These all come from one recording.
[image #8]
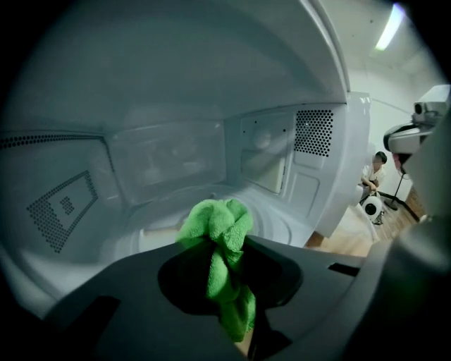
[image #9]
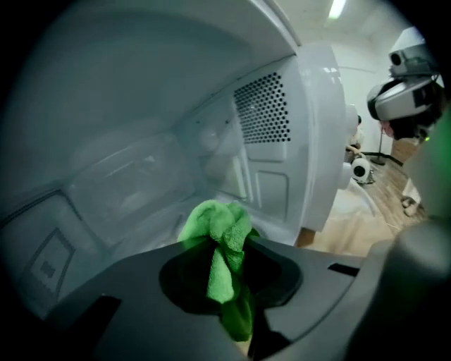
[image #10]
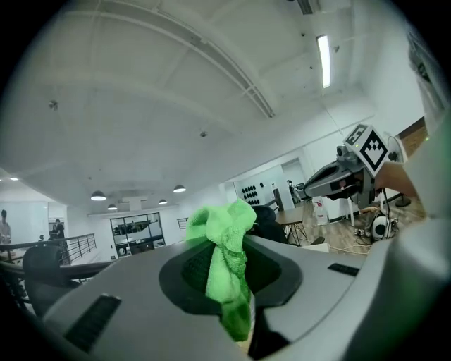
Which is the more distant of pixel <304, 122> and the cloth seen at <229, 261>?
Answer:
pixel <304, 122>
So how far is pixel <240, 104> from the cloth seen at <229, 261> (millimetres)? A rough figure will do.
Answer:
3230
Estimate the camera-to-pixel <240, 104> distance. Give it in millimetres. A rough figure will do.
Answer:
2483
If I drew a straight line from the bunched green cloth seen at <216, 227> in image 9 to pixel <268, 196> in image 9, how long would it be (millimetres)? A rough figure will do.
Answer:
71
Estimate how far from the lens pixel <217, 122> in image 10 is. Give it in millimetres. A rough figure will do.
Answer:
2839
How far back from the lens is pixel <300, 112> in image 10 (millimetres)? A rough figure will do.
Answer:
2377
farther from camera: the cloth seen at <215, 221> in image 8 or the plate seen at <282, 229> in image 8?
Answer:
plate
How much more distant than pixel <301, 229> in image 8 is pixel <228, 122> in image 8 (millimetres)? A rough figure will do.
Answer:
112
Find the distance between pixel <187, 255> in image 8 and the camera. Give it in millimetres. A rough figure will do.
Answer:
61
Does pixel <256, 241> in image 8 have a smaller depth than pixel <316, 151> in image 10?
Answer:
Yes
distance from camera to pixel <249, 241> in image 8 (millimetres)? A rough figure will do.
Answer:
80
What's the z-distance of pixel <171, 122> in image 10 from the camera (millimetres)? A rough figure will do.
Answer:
2451
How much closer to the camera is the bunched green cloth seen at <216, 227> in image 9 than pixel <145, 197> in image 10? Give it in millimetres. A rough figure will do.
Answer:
4905
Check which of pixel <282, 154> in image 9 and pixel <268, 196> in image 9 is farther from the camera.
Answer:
pixel <268, 196> in image 9
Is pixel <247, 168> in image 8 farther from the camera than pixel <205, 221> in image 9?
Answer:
Yes
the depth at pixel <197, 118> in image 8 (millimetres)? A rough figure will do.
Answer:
233
